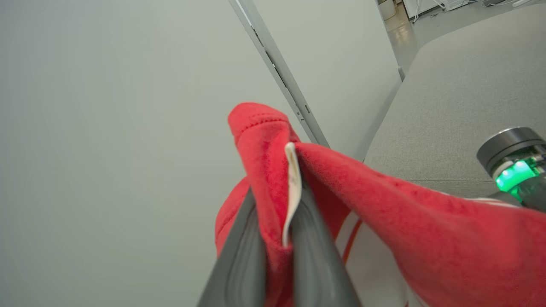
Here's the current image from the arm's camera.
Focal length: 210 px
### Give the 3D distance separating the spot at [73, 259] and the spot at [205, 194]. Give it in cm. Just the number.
27.9

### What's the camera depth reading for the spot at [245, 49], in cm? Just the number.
65.1

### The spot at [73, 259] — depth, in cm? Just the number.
36.2

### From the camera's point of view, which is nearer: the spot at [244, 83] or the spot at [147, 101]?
spot at [147, 101]

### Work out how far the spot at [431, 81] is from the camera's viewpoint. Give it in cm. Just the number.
70.8

